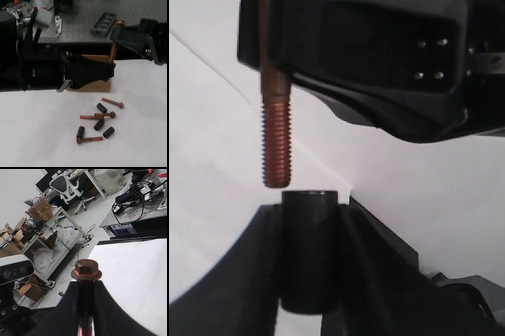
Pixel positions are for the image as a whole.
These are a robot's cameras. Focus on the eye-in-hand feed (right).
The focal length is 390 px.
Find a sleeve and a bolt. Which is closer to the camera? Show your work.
Sleeve: at (309, 233), depth ≈ 10.5 cm
Bolt: at (274, 113), depth ≈ 12.9 cm
Comparison: 10.5 < 12.9
Closer to the camera: sleeve
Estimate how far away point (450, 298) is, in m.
0.070
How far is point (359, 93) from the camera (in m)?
0.132
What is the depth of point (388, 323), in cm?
6.1
